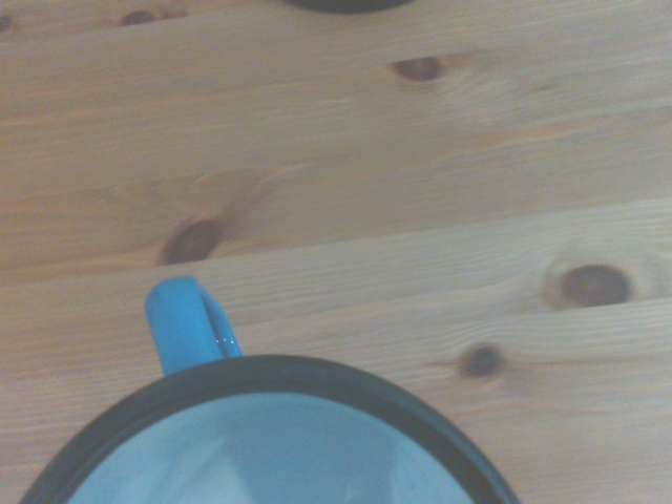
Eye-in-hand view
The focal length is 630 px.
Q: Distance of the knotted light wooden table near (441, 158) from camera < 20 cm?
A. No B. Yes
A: A
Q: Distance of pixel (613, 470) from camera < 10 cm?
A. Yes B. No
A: B
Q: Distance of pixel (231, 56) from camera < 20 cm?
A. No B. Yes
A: A
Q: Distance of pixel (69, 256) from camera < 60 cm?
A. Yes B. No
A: A
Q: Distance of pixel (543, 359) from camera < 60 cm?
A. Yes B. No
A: A
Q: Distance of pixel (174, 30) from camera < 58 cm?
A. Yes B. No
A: A
